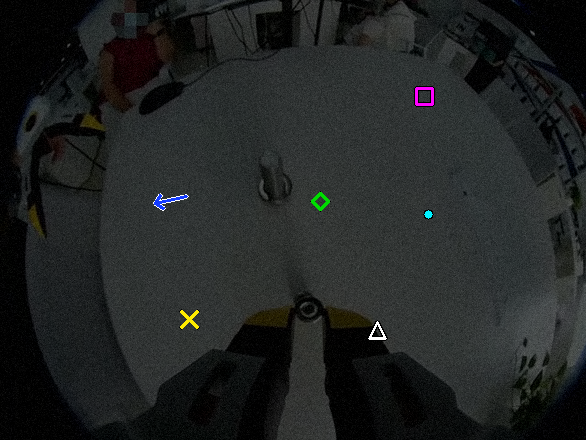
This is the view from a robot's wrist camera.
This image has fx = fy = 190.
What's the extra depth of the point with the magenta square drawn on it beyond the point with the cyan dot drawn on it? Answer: 86 mm more distance.
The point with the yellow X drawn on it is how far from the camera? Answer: I'd say 173 mm.
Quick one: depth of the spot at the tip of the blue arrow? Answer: Looks like 209 mm.
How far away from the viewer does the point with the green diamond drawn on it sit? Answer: Its depth is about 217 mm.
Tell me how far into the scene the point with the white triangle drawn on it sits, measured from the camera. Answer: Roughly 178 mm.
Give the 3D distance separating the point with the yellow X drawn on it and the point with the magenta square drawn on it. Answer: roughly 585 mm
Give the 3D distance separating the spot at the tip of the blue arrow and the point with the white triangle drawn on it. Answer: About 317 mm, straight-line.
